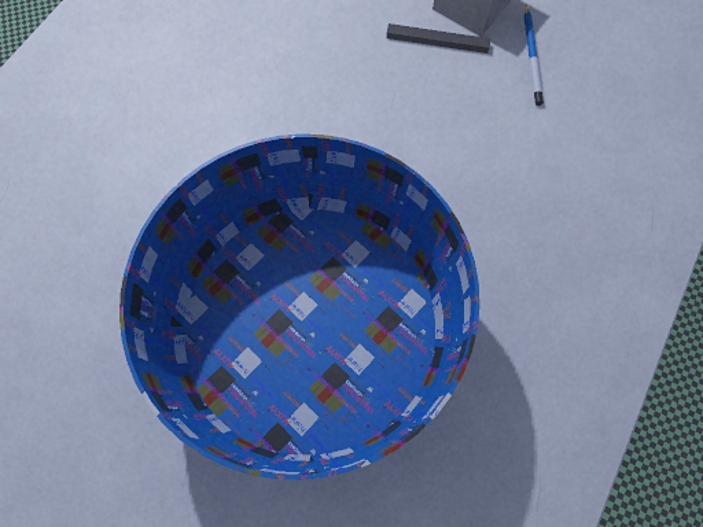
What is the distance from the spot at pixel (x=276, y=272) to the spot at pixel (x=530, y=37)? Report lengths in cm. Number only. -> 32.3
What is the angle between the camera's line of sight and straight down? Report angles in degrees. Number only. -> 20
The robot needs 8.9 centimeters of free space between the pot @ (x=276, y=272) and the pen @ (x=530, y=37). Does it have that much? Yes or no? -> yes
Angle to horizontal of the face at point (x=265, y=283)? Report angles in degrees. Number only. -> 0
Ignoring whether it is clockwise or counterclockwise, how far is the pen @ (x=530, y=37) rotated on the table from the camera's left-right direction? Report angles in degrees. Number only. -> 90
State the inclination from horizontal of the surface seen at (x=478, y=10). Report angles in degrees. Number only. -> 90
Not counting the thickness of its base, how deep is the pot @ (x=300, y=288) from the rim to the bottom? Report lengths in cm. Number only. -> 9.0
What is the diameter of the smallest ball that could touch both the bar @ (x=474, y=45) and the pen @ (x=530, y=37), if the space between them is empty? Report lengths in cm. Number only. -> 3.5
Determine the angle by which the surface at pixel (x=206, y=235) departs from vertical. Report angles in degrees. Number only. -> 12
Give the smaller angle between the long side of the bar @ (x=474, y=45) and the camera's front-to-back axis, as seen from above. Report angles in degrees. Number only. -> 79
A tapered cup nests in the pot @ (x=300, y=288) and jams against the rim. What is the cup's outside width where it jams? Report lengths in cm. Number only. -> 21.8
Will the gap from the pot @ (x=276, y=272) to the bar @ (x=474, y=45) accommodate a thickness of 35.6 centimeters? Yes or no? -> no
